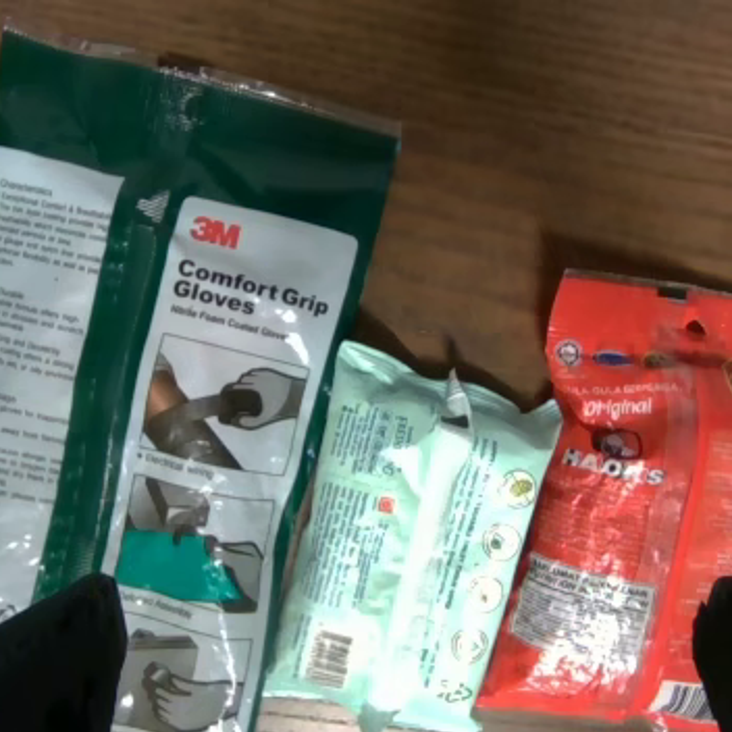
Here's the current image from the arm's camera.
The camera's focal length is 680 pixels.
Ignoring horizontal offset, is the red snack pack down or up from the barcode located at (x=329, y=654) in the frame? up
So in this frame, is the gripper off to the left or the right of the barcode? right
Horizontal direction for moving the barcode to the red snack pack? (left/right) right
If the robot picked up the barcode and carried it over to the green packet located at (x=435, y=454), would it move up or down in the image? up
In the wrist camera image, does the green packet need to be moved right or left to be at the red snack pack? right
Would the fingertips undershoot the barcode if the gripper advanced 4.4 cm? yes
